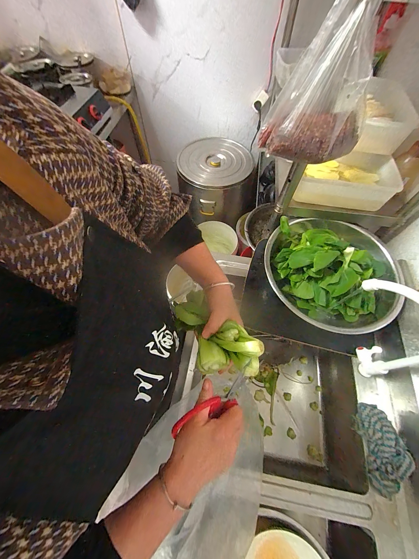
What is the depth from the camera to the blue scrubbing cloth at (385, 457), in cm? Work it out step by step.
Edge pixels: (364, 403), (390, 499)
Real span across the view ≈ 23.3 cm
Span in pixels = √((390 − 364)² + (499 − 403)²) = 99 px
Focal length ≈ 220 px
Distance = focal length × real span / span in pixels = 220 × 23.3 / 99 = 51.8 cm
